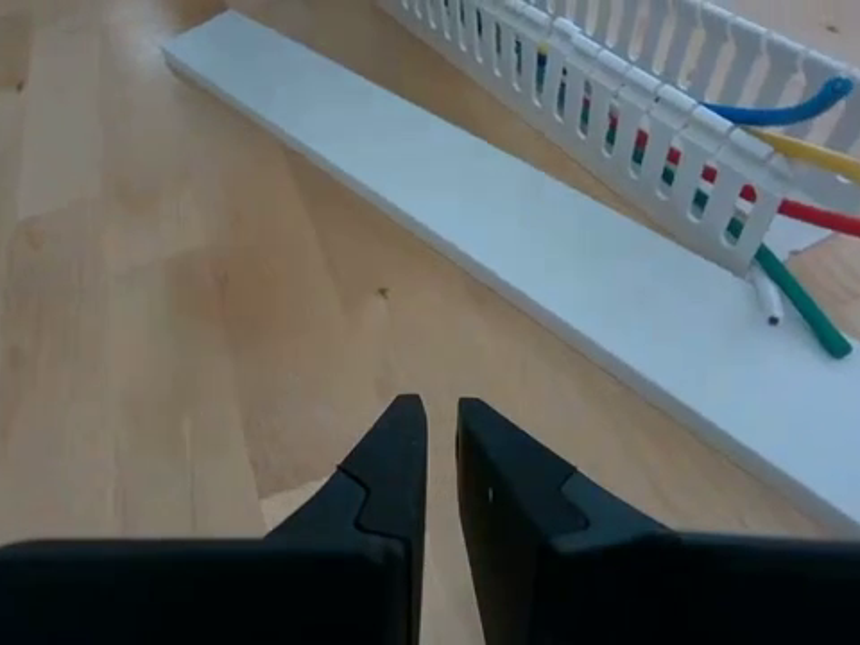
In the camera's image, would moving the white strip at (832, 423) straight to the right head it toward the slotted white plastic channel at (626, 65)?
no
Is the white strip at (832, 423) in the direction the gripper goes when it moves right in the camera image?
yes
